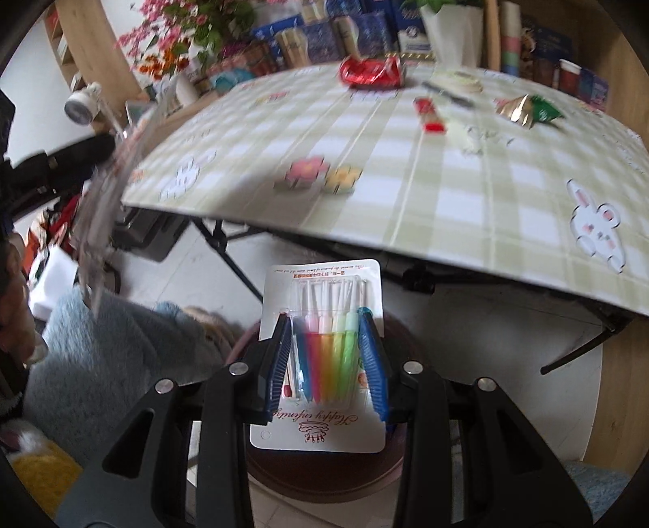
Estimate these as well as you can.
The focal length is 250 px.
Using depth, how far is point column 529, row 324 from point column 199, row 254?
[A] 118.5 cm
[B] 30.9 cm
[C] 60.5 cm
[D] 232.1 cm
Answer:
[A] 118.5 cm
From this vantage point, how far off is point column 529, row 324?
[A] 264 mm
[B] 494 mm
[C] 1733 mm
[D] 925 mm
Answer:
[B] 494 mm
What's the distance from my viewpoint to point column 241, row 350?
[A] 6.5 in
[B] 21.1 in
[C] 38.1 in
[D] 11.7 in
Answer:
[D] 11.7 in
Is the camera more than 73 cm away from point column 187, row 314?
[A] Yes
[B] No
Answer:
[B] No
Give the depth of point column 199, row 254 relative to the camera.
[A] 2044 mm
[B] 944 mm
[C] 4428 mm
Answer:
[B] 944 mm
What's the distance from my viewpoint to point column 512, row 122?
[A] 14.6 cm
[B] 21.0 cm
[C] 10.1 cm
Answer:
[B] 21.0 cm
